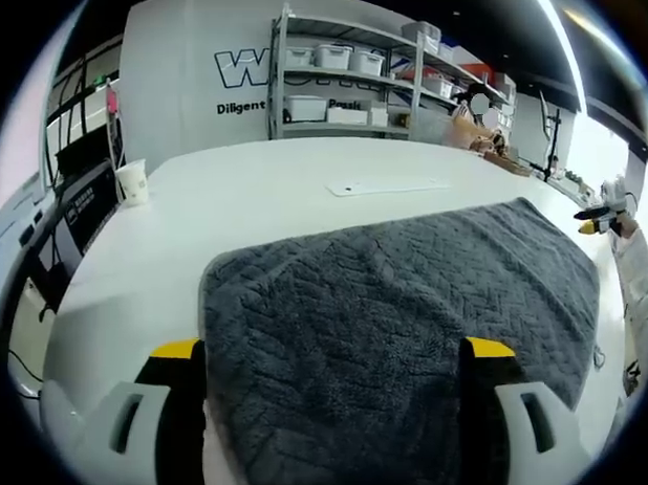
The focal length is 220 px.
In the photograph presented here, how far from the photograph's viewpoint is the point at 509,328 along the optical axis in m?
0.140

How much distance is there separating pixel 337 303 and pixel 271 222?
6.02 inches

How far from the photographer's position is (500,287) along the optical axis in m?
0.183

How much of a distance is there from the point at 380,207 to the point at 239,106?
2374 millimetres

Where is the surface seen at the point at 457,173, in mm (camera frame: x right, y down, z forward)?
(416, -218, 577)

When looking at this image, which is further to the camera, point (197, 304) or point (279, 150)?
point (279, 150)

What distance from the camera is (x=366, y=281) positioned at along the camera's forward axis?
19.2 cm

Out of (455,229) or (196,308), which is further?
(455,229)

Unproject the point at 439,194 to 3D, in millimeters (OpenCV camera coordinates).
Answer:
(235, -99, 400)

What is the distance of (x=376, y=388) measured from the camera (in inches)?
4.48

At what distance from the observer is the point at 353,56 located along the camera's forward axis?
5.168ft

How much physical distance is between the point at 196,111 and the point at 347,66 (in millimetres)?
1627

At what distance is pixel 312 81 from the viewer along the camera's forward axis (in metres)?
2.063

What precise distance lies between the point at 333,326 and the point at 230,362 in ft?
0.259

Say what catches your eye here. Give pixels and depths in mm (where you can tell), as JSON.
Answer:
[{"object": "white table", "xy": [232, 193], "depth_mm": 360}, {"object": "dark grey quilted towel", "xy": [400, 298], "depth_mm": 177}, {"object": "thin white sheet", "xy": [387, 186], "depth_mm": 403}, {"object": "paper cup", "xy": [131, 182]}]

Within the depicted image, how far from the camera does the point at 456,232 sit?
0.891 ft

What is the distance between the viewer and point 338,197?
1.152ft
